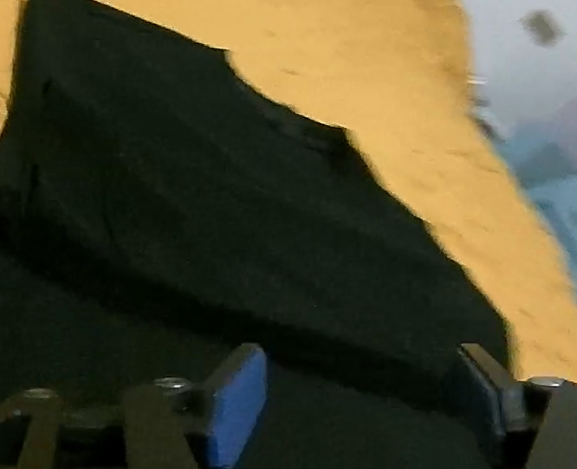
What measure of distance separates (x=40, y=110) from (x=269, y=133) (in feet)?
0.87

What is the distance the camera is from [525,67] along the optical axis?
7.472 feet

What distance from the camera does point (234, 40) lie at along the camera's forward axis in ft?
2.22

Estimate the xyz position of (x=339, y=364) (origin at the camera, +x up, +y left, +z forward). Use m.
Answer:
(-0.080, -0.030, 0.369)

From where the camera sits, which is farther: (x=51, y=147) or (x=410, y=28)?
(x=410, y=28)

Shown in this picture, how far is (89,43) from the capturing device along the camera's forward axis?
43.0 centimetres

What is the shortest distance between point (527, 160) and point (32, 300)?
2362 millimetres

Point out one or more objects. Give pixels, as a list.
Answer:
- small black cloth garment (164,222)

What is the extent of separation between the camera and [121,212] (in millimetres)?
319

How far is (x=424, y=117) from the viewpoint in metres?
1.08

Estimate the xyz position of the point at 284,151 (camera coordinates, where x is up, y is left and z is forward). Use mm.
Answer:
(77, 4, 566)

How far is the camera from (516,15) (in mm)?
2120

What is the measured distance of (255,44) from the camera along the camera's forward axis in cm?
70.8

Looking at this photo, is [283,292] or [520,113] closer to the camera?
[283,292]

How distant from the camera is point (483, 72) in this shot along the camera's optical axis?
7.497ft

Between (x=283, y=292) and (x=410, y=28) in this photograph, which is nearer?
(x=283, y=292)

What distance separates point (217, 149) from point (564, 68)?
227.7 cm

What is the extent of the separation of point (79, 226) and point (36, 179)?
3.3 centimetres
